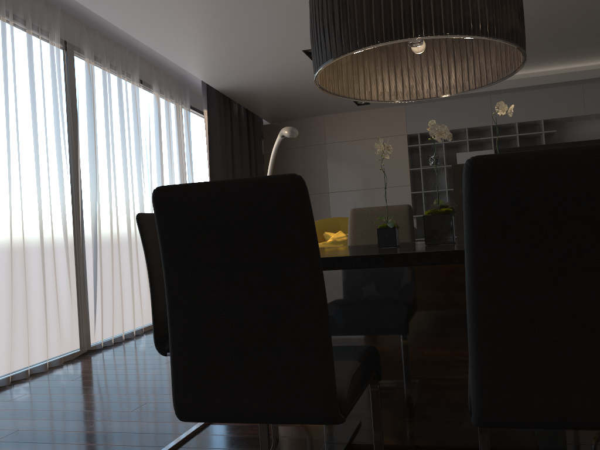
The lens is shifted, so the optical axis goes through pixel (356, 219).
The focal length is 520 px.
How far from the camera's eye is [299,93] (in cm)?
610

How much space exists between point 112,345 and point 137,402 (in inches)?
73.8

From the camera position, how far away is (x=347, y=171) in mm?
7226

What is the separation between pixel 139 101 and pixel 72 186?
139 cm

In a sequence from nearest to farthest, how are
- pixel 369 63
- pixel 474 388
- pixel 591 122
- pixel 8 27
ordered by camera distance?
pixel 474 388 < pixel 369 63 < pixel 8 27 < pixel 591 122

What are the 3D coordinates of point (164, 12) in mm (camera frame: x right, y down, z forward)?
(-1385, -1499, 3728)

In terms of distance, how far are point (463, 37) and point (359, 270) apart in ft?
2.99

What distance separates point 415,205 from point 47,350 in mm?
4963

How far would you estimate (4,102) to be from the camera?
3354 millimetres

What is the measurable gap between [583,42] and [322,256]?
5.13m

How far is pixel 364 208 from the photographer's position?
9.84 feet

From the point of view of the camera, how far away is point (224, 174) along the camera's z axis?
600 cm

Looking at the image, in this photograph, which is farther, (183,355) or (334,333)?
(334,333)

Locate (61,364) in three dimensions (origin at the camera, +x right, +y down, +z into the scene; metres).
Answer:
(-2.13, 1.04, 3.72)

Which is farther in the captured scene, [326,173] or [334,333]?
[326,173]

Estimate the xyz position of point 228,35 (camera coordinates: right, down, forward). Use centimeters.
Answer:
(-105, -151, 423)

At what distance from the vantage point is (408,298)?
6.38 feet

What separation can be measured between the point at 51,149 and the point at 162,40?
48.7 inches

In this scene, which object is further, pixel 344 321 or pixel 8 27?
pixel 8 27

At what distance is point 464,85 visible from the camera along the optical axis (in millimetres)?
2196

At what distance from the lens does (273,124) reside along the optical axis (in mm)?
7623

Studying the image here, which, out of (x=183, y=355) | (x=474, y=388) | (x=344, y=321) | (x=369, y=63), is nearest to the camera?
(x=474, y=388)

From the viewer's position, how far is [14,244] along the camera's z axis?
3.41 metres
